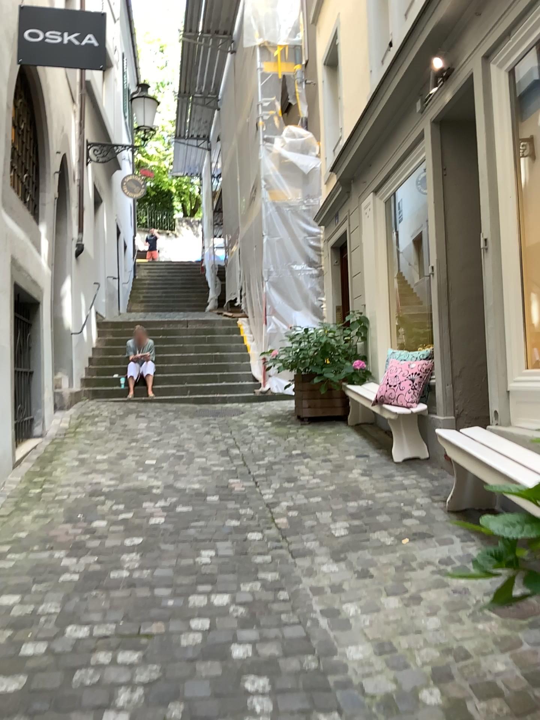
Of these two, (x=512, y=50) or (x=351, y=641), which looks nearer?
(x=351, y=641)

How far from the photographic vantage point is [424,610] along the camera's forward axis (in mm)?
2490

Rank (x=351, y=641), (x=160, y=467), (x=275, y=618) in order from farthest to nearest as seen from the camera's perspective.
(x=160, y=467)
(x=275, y=618)
(x=351, y=641)

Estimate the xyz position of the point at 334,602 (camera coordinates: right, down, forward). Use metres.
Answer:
(0.28, 1.06, 2.62)

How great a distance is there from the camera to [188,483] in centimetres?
442

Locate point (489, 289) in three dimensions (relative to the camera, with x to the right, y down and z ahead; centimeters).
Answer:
(131, -41, 361)

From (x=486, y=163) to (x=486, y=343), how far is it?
1093 millimetres

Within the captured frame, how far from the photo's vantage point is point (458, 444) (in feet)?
11.1

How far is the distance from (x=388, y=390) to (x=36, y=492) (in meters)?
2.72

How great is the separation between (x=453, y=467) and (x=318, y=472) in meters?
1.16

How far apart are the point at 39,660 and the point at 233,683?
0.70m

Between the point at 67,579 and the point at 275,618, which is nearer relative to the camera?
the point at 275,618

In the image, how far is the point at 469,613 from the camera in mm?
2445

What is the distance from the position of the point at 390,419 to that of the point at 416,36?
110 inches

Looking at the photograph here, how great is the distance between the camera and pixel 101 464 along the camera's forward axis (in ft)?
16.3

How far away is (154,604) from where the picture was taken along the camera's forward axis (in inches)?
101

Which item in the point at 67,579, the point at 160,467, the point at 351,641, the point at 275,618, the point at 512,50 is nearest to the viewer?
the point at 351,641

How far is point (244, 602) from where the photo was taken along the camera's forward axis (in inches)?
103

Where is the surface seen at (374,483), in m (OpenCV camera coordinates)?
(0.73, 0.89, 4.25)

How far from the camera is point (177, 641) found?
229cm

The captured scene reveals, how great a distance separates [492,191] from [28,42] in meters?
3.10

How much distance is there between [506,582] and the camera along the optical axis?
1.58m

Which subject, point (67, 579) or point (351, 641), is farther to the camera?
point (67, 579)
